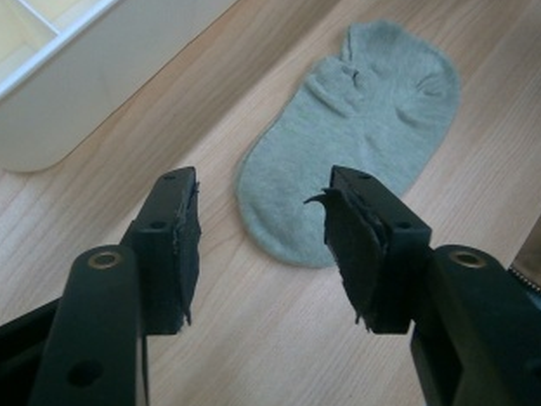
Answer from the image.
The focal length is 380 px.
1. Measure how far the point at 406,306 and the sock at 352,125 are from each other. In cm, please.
Approximately 15.1 cm.
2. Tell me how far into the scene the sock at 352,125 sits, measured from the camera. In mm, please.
Approximately 218 mm.
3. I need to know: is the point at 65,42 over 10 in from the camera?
No.
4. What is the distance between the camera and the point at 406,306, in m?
Approximately 0.084 m.
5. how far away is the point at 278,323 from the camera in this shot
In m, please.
Approximately 0.184 m.
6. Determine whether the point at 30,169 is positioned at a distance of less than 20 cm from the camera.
Yes.
